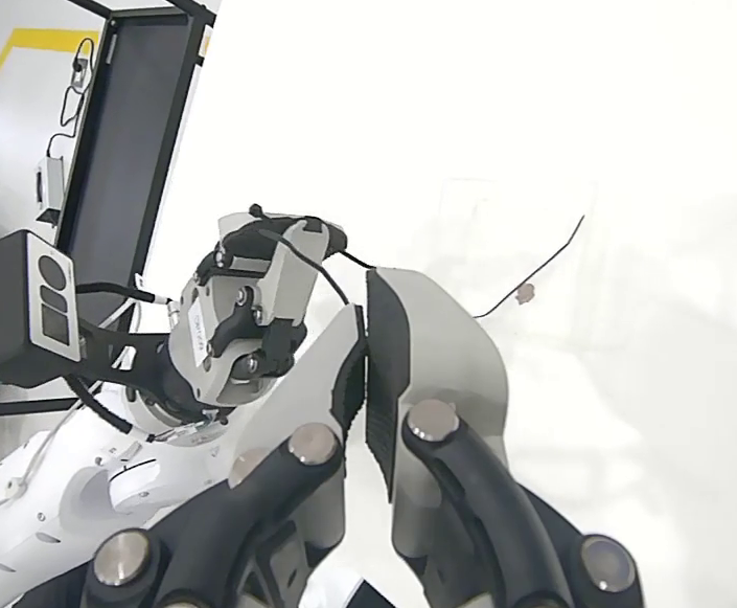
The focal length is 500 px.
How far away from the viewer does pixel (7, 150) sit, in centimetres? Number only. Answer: 248.9
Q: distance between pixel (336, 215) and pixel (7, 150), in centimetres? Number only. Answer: 285.0
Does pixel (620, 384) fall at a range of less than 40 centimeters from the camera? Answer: Yes.
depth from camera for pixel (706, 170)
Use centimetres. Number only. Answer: 26.1
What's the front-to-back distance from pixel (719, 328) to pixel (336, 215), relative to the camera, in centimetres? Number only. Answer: 15.8
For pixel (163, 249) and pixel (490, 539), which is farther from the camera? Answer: pixel (163, 249)
